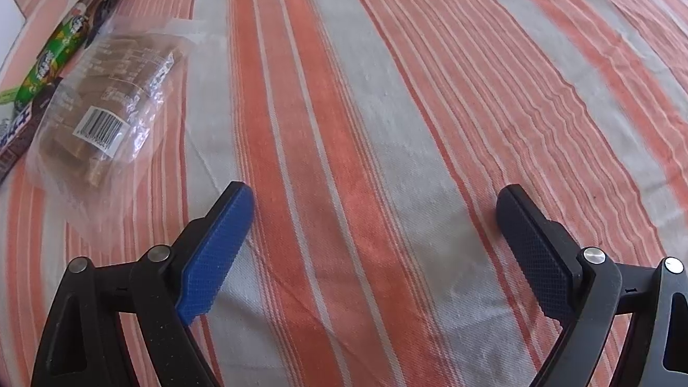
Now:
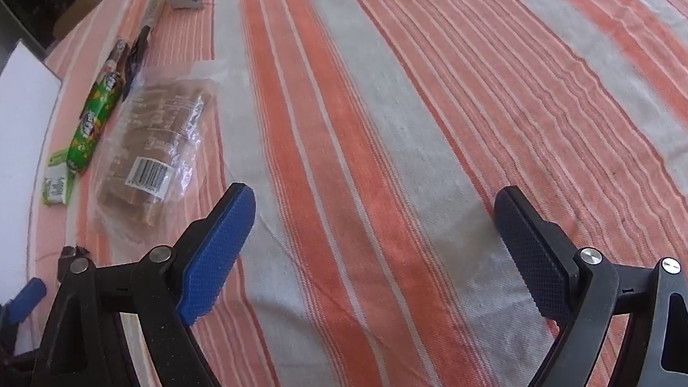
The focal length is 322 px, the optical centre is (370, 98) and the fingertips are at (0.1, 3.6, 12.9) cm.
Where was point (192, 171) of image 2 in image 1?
[149, 132]
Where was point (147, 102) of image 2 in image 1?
[112, 50]
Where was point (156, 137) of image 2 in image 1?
[116, 88]
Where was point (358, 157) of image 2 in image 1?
[338, 144]
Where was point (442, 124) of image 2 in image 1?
[431, 123]
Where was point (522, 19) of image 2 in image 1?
[517, 38]
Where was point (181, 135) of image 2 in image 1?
[143, 91]
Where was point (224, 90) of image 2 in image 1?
[198, 52]
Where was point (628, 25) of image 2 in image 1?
[615, 63]
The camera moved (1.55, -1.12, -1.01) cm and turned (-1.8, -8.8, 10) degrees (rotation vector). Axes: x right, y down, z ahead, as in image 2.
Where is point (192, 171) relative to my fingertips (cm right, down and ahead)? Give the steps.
In image 1: (149, 132)
Lens distortion: too large to triangulate
Estimated depth: about 16.1 cm
Right of the camera: about -10.2 cm
Down from the camera: about 4.2 cm
Offset = (right, down, depth) - fingertips = (-10.2, 4.2, 16.1) - (0.1, 3.6, 12.9) = (-10.3, 0.6, 3.2) cm
Between the fingers? no
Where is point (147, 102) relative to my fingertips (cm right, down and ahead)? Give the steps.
In image 1: (112, 50)
Lens distortion: too large to triangulate
Estimated depth: about 18.5 cm
Right of the camera: about -15.6 cm
Down from the camera: about 0.3 cm
Offset = (right, down, depth) - fingertips = (-15.6, 0.3, 18.5) - (0.1, 3.6, 12.9) = (-15.7, -3.3, 5.6) cm
Between the fingers? no
